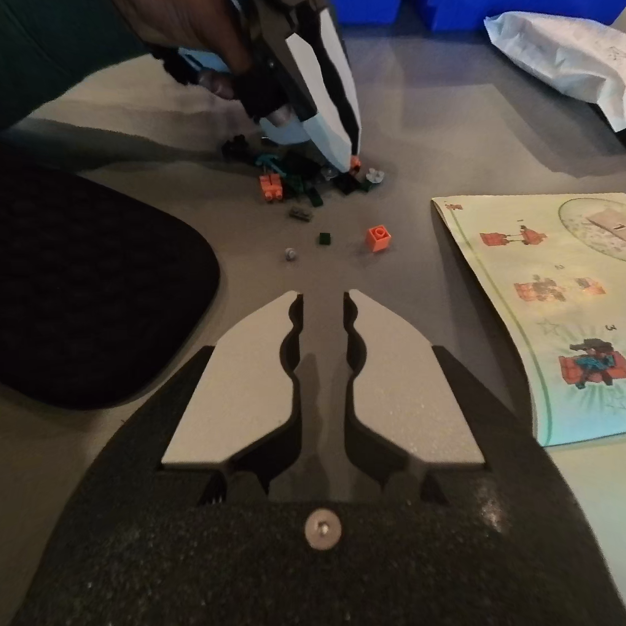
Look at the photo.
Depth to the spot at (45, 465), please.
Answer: 6.0 inches
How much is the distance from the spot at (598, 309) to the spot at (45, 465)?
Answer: 12.2 inches
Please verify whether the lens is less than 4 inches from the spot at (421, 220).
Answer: no
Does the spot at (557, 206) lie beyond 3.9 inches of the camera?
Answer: yes
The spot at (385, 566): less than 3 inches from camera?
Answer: yes
